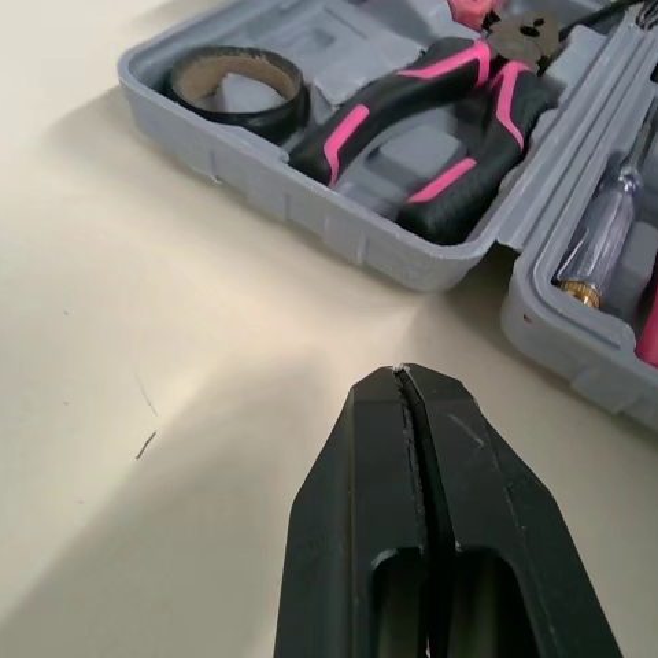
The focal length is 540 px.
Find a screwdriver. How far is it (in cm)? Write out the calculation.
Pixel: (605, 225)
Opposite edges: (596, 195), (636, 210)
Size in the image = √((636 − 596)² + (210 − 195)²) = 43 px
Actual size ≈ 1.3 cm
Distance = focal length × actual size ÷ size in the image = 540 × 1.3 ÷ 43 = 16.3 cm
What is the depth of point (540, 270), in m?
0.135
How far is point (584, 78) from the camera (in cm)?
19.0
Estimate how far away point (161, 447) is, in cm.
11.2
